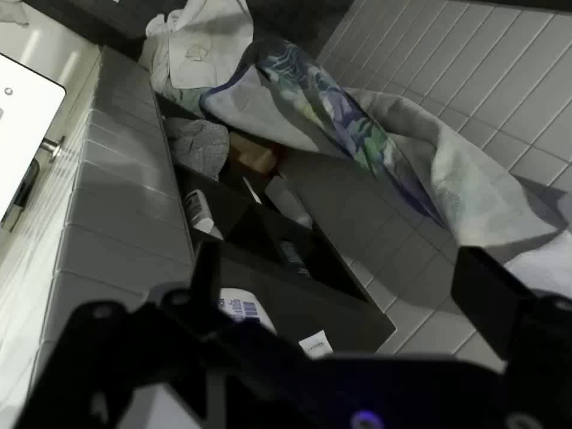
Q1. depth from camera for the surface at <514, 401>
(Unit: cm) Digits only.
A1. 7.6

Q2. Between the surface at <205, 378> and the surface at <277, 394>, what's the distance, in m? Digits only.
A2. 0.028

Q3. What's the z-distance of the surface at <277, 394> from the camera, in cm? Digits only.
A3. 7.8

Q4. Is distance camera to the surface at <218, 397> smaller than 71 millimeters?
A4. no

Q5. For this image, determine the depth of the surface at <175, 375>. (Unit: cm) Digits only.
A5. 11.5

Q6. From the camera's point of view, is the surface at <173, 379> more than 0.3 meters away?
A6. no

